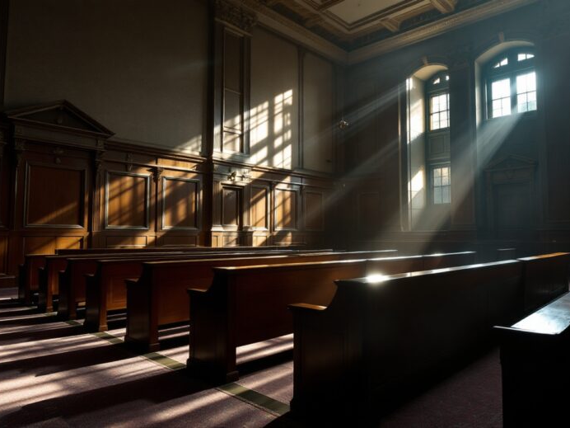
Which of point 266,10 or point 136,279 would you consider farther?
point 266,10

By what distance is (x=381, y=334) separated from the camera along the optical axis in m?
2.29

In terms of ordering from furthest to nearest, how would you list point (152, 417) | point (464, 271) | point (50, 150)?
point (50, 150) > point (464, 271) > point (152, 417)

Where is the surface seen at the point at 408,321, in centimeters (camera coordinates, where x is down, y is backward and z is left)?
(64, -251, -74)

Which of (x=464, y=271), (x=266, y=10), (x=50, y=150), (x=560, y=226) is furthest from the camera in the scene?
(x=266, y=10)

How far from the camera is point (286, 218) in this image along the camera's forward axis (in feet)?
39.9

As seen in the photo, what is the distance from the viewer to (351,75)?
46.6ft

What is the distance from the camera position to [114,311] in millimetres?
5298

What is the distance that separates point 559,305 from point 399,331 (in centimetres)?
90

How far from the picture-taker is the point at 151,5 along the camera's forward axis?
9.38 metres

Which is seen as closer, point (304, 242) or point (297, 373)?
point (297, 373)

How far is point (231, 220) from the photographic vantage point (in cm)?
1069

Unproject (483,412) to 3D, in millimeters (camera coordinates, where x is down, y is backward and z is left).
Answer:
(1054, -2226, -1052)

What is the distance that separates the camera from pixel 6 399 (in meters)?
2.48

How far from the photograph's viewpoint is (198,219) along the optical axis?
10.1 metres

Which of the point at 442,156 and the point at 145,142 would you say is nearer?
the point at 145,142

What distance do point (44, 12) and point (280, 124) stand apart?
241 inches

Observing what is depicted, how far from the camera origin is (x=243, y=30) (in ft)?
35.9

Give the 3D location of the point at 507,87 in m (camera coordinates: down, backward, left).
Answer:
(-3.44, -11.44, -6.08)

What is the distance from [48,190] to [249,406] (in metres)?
7.16

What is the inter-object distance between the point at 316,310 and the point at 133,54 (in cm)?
860

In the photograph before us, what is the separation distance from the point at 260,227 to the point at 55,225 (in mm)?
5039

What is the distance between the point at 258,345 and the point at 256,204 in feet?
25.5
